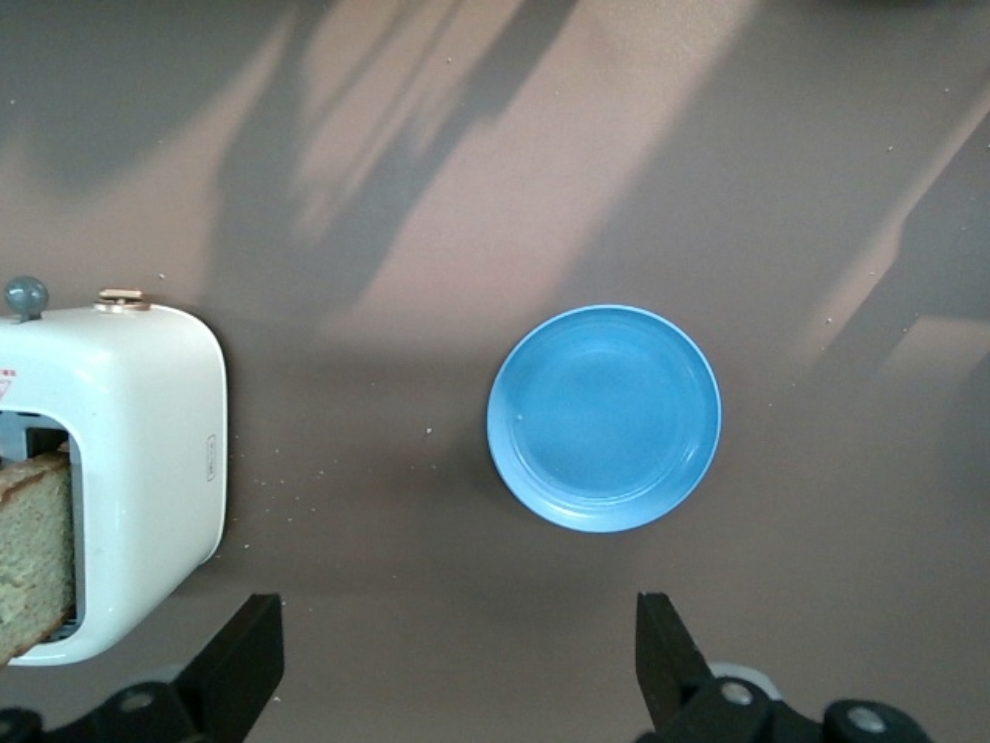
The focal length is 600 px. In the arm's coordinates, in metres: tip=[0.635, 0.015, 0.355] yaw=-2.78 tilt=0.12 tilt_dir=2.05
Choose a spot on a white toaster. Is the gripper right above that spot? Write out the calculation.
White toaster: at (133, 465)
Going straight down, the gripper lands at: (482, 365)
Gap right in the picture ≈ -0.220 m
Gap up in the picture ≈ -0.033 m
Picture right, in the arm's axes = (cos(yaw), sin(yaw)) = (cos(-2.78), sin(-2.78)) = (-0.935, -0.354)
Picture up, in the arm's axes = (-sin(yaw), cos(yaw)) = (0.354, -0.935)
Move = gap right × picture right + gap up × picture up = -0.220 × (-0.935, -0.354) + (-0.033) × (0.354, -0.935) = (0.194, 0.109) m
Target = tip + move = (0.635, 0.015) + (0.194, 0.109) = (0.829, 0.124) m
Length of the move = √(0.194² + 0.109²) = 0.223 m
Lined up (within 0.02 m)? 0.223 ≥ 0.02, so no
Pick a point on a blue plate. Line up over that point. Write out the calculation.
Blue plate: at (605, 418)
Going straight down, the gripper lands at: (482, 365)
Gap right in the picture ≈ 0.107 m
Gap up in the picture ≈ -0.049 m
Picture right, in the arm's axes = (cos(yaw), sin(yaw)) = (cos(-2.78), sin(-2.78)) = (-0.935, -0.354)
Picture up, in the arm's axes = (-sin(yaw), cos(yaw)) = (0.354, -0.935)
Move = gap right × picture right + gap up × picture up = 0.107 × (-0.935, -0.354) + (-0.049) × (0.354, -0.935) = (-0.117, 0.008) m
Target = tip + move = (0.635, 0.015) + (-0.117, 0.008) = (0.518, 0.023) m
Length of the move = √((-0.117)² + 0.008²) = 0.117 m
Lined up to begin with (within 0.02 m)? 0.117 ≥ 0.02, so no
